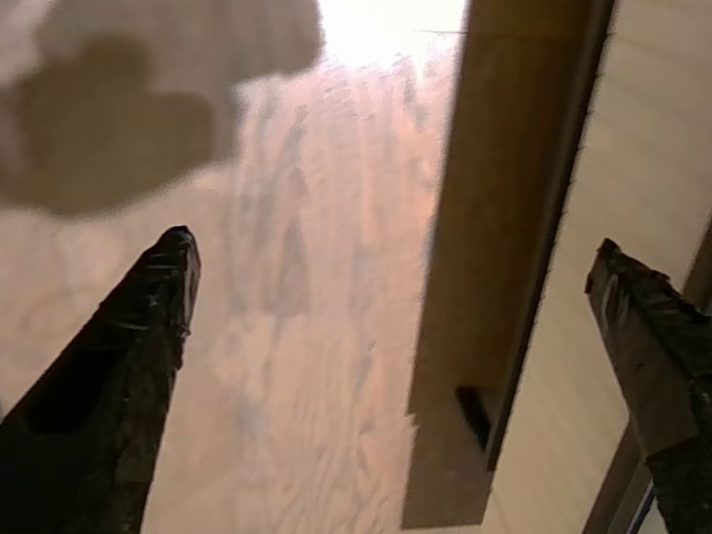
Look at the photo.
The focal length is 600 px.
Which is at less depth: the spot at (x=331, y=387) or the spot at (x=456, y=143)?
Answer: The spot at (x=456, y=143).
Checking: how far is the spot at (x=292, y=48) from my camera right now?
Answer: The depth is 0.420 m.
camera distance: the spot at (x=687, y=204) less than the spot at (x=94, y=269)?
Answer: Yep
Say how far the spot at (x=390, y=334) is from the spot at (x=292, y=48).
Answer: Straight line: 0.266 m.
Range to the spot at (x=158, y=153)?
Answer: 0.442 m from the camera.
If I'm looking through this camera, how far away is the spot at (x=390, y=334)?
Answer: Estimated at 0.557 m.
